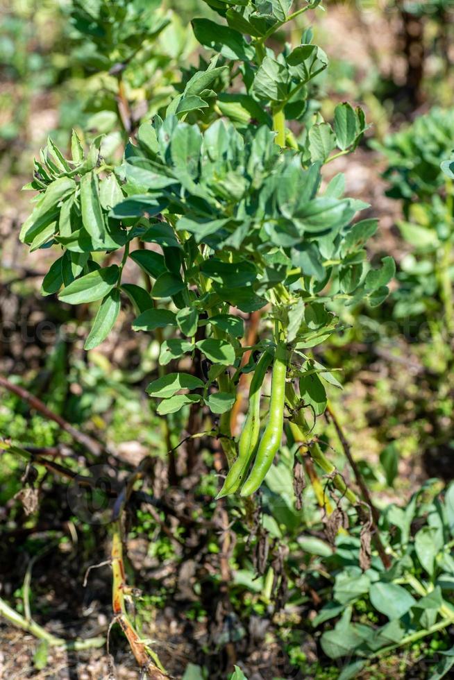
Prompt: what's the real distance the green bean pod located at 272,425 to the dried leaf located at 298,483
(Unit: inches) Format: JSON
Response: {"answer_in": 5.0}

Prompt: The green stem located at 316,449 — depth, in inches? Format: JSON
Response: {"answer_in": 45.7}

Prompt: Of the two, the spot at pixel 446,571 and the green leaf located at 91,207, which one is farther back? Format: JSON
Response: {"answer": "spot at pixel 446,571"}

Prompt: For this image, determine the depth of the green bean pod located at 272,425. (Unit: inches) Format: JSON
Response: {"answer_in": 41.0}

